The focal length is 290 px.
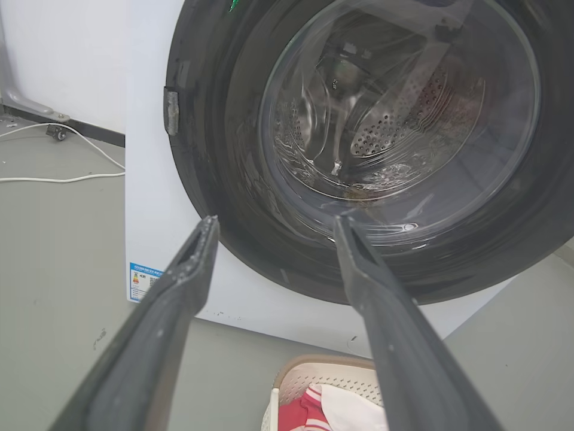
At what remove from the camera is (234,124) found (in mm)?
340

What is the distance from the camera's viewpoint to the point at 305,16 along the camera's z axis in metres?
0.276

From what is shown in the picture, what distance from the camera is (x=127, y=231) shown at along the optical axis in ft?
1.552

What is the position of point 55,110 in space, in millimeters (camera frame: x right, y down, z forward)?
(-815, -369, 985)

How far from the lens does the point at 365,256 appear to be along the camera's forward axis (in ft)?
0.271

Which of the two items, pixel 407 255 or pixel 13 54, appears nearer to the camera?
pixel 407 255

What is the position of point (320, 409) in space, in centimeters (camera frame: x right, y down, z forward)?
(5.6, 33.0, 50.1)

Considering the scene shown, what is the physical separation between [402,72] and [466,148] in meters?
0.131

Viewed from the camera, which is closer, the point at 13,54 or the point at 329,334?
the point at 329,334

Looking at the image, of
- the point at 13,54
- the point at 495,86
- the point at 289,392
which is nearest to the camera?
the point at 495,86

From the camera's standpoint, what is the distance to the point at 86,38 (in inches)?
32.50

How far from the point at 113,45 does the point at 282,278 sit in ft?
2.871

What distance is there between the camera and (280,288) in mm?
528

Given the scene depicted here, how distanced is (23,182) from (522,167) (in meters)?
1.132

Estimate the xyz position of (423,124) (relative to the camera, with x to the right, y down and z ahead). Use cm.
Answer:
(18.3, -12.2, 38.8)

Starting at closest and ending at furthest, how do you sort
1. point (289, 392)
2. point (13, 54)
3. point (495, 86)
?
point (495, 86) → point (289, 392) → point (13, 54)

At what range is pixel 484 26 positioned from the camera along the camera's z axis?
0.896ft

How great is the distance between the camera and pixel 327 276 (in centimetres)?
44.3

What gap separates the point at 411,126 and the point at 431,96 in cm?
4.5

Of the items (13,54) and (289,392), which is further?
(13,54)

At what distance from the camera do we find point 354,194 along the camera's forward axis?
45.5cm

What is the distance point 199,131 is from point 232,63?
8.3 centimetres

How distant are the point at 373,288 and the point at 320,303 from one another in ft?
1.633
